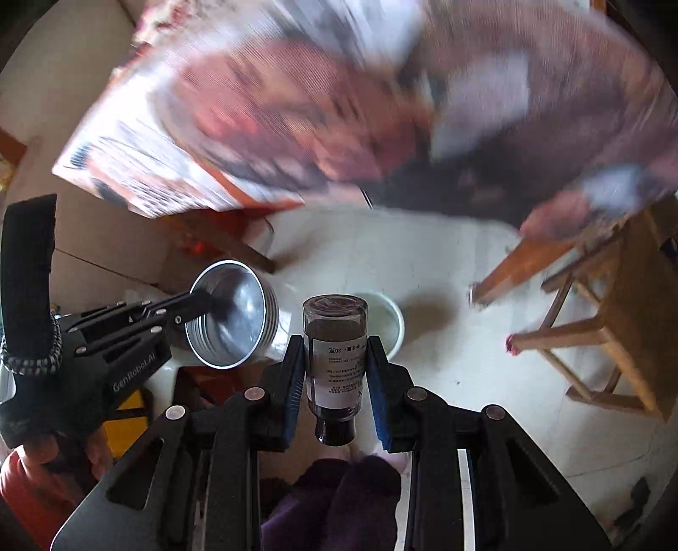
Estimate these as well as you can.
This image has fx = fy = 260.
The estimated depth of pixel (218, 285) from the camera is 0.177 m.
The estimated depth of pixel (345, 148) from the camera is 0.158 m.
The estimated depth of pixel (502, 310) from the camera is 0.630 m.
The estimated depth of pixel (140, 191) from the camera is 0.277 m.
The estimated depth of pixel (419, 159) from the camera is 0.151 m.
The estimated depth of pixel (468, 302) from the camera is 0.667 m.
